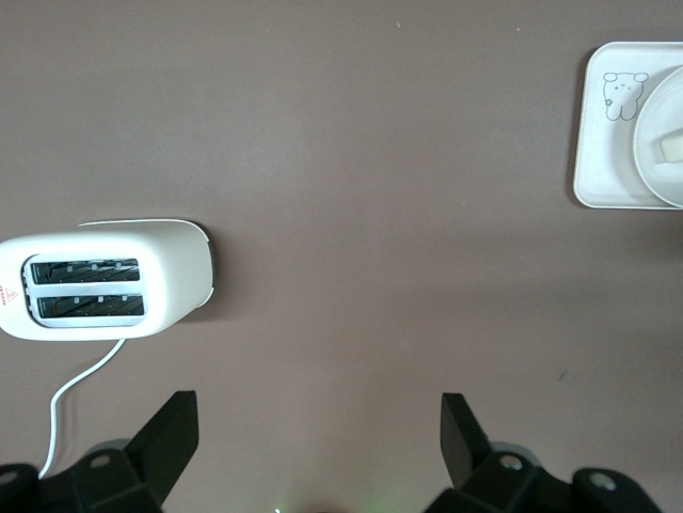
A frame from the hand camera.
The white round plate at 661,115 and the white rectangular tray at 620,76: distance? 80 millimeters.
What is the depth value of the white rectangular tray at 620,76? 561 millimeters.
